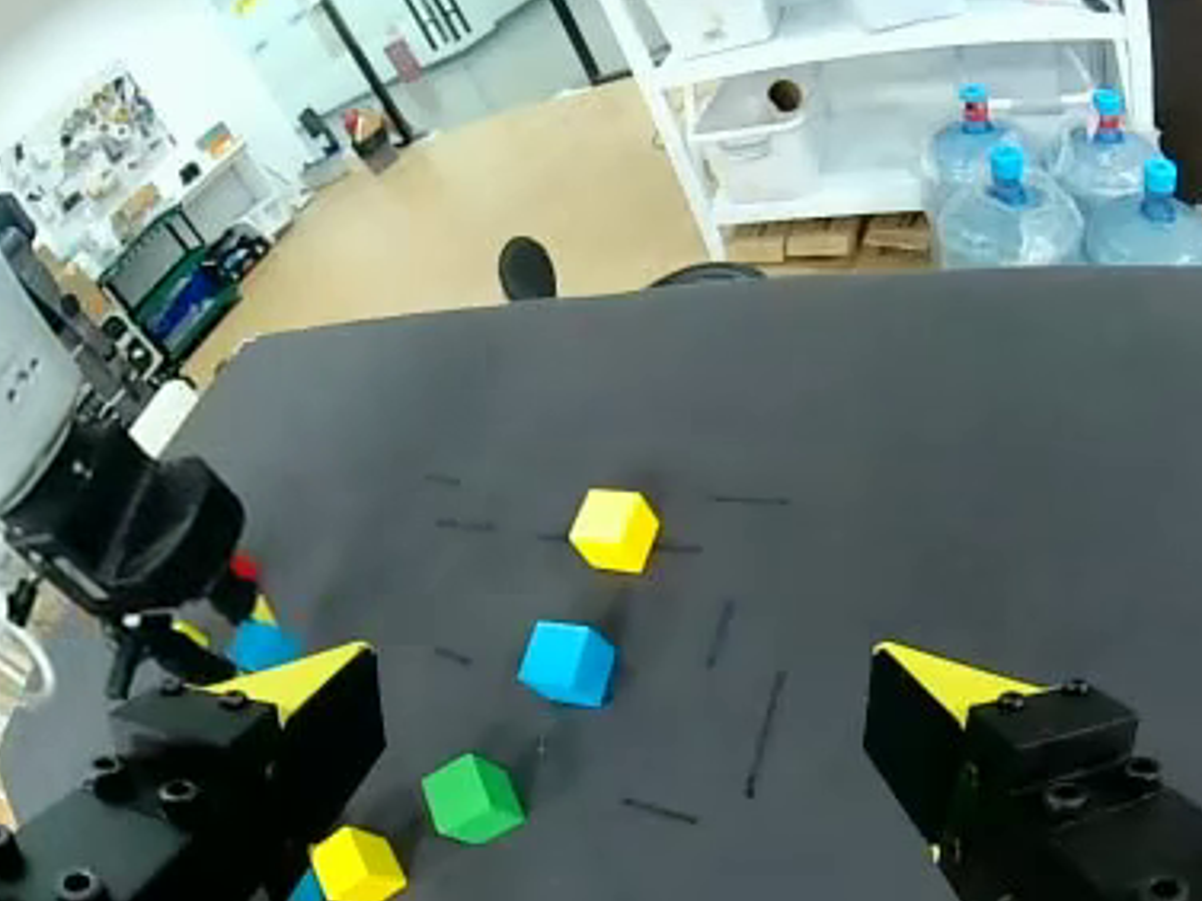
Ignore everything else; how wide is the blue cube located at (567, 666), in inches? 1.5 inches.
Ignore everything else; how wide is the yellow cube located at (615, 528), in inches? 1.5 inches.
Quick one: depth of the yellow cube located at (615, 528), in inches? 12.9 inches.
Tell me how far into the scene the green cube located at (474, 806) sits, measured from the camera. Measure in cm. 24.8 centimeters.
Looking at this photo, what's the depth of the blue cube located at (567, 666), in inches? 11.1 inches.
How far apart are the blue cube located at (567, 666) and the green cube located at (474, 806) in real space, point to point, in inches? 3.0 inches.
